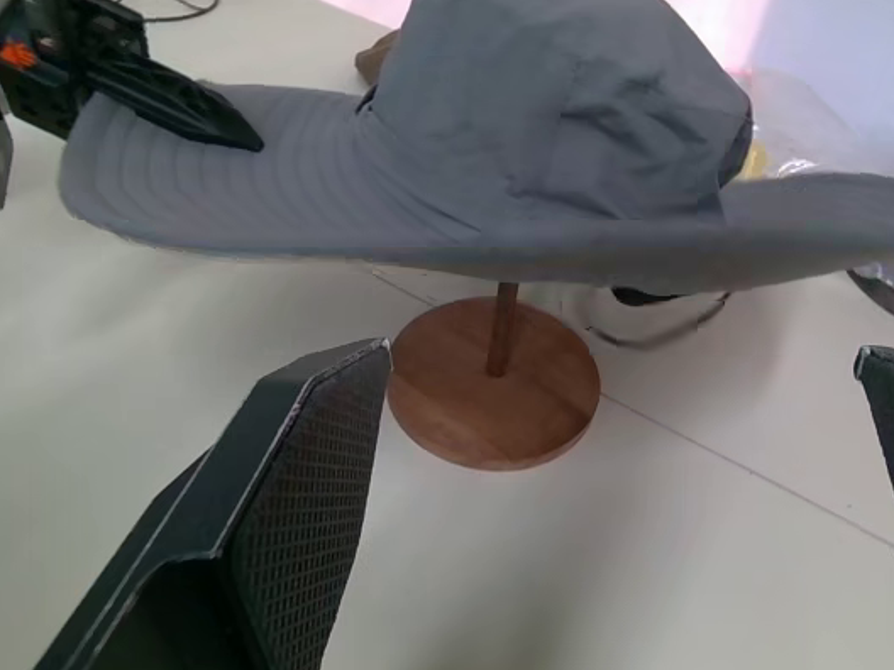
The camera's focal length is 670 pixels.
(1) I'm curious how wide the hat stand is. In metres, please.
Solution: 0.131
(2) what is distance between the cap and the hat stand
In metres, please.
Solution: 0.196
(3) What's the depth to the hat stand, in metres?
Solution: 0.392
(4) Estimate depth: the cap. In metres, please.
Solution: 0.242
